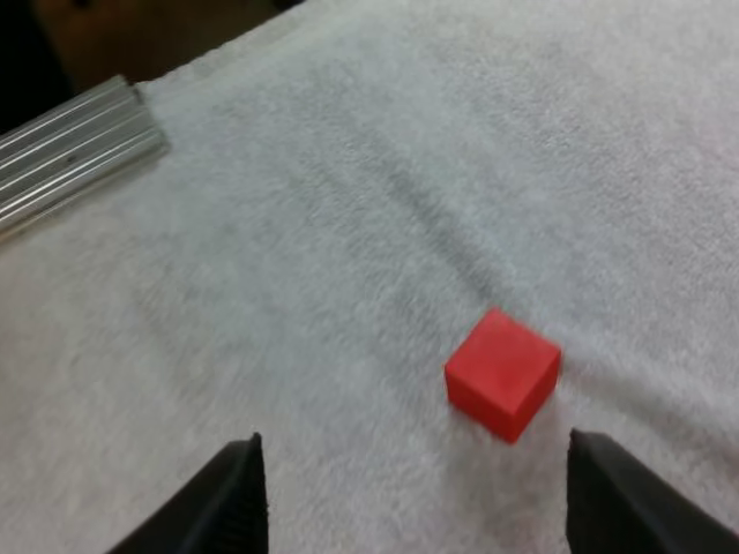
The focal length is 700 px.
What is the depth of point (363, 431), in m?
0.354
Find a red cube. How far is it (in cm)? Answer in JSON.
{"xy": [501, 374], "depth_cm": 31.2}
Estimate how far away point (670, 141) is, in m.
0.420
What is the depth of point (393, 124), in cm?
46.7
